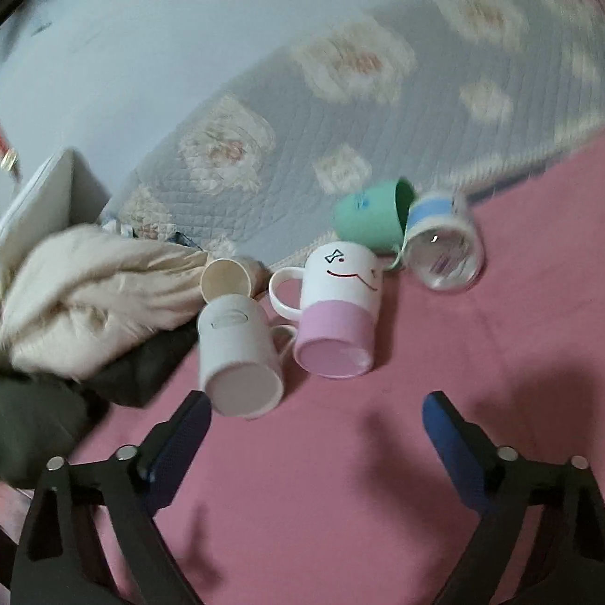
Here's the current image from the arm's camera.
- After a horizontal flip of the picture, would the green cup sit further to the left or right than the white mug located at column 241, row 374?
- Left.
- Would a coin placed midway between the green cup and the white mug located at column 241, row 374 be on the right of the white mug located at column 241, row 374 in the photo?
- Yes.
